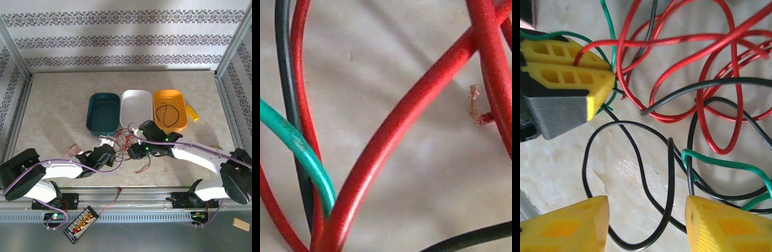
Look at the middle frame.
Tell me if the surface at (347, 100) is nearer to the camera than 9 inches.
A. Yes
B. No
A
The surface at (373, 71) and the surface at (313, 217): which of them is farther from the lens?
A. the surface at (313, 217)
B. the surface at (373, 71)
B
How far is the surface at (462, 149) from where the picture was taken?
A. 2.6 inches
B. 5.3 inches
B
